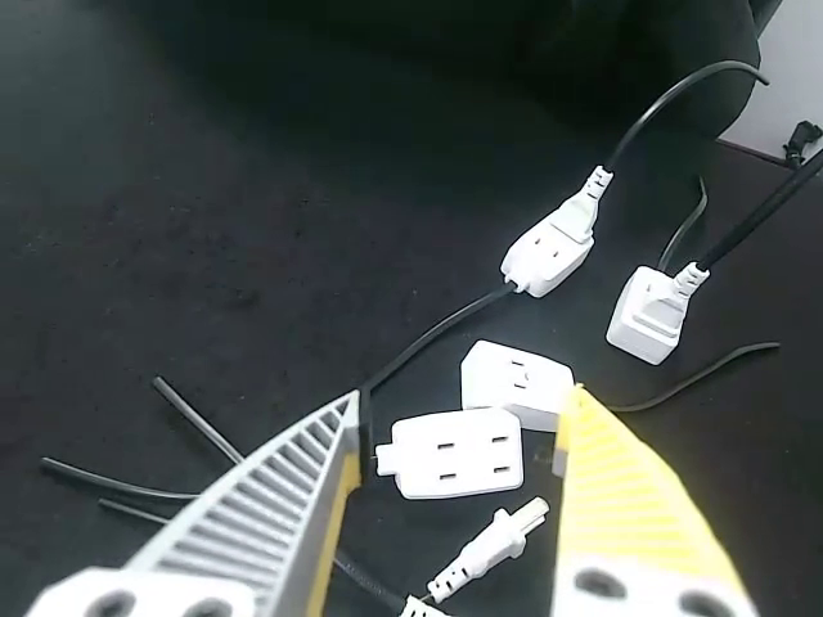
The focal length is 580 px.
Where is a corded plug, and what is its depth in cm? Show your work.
Position in the image: (553, 250)
Edges: (548, 215), (586, 257)
Size in pixels = √((586 - 548)² + (257 - 215)²) = 57 px
Physical size ≈ 3.1 cm
Distance from the camera = focal length × physical size / size in pixels = 580 × 3.1 / 57 = 31.5 cm
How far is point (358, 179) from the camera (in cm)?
34.0
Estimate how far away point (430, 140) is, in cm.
37.2
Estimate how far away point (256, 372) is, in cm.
25.6
